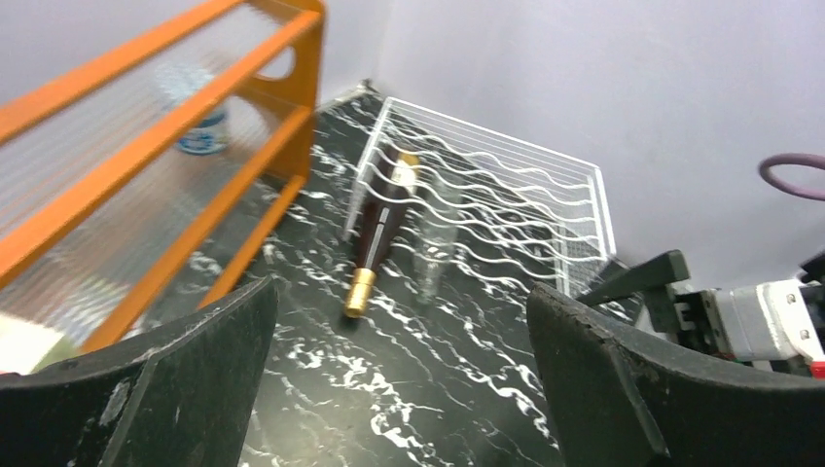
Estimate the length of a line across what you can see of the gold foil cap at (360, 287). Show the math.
True span: about 6.9 cm
Edge pixels: (352, 318), (366, 268)
Span in pixels = sqrt((366 - 352)^2 + (318 - 268)^2) = 52 px
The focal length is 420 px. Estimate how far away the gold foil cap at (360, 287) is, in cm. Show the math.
Distance from the camera = focal length * true span / span in pixels = 420 * 6.9 / 52 = 55.7 cm
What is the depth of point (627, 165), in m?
0.74
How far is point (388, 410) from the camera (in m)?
0.51
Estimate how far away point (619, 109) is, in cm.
70.3
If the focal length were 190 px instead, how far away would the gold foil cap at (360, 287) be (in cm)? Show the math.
Distance from the camera = focal length * true span / span in pixels = 190 * 6.9 / 52 = 25.2 cm
